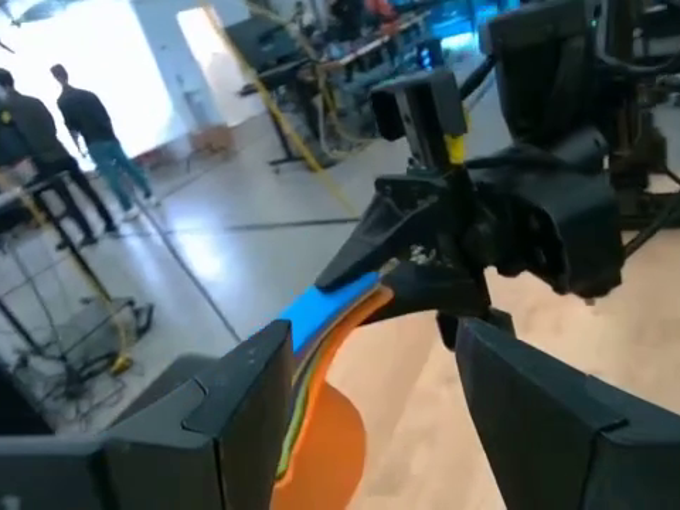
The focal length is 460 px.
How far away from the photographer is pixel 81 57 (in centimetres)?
439.5

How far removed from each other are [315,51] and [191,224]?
2.332 meters

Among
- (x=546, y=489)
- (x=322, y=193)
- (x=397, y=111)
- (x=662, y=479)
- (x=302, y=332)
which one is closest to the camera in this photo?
(x=662, y=479)

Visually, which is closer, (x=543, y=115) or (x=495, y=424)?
(x=495, y=424)

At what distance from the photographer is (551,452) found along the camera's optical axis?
0.217 feet

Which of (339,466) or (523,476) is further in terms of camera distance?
(339,466)

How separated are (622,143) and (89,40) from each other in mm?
5252

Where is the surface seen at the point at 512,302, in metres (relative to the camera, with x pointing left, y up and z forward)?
(-0.225, -0.062, 0.597)

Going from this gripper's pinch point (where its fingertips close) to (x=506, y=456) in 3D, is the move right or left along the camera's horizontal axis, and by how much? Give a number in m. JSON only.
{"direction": "right", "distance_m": 0.019}

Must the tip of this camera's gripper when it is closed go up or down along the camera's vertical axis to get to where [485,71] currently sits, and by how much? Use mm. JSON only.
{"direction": "up", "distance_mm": 127}

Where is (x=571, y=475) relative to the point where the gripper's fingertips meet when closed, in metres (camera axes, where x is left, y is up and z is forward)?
(-0.021, -0.010, -0.048)

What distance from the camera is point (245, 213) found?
14.523 feet

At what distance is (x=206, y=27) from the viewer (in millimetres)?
5085

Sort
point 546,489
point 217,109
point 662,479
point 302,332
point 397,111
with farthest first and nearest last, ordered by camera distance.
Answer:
point 217,109
point 397,111
point 302,332
point 546,489
point 662,479

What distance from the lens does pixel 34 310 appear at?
2980 millimetres

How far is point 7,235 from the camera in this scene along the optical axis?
8.996 feet

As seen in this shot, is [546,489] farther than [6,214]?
No

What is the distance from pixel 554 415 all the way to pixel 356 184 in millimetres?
4081

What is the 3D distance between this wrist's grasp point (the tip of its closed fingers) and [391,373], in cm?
47.1

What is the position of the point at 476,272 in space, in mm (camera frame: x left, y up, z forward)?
(-78, -10, 262)

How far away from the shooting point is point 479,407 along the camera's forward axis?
9.2 cm

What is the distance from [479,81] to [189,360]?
2.464 m

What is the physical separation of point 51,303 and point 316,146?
319.8 centimetres

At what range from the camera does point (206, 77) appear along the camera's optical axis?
17.081ft

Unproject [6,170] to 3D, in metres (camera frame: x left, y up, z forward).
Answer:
(1.873, 0.473, 2.564)

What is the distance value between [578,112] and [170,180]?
5.567 meters

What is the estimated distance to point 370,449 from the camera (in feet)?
1.543
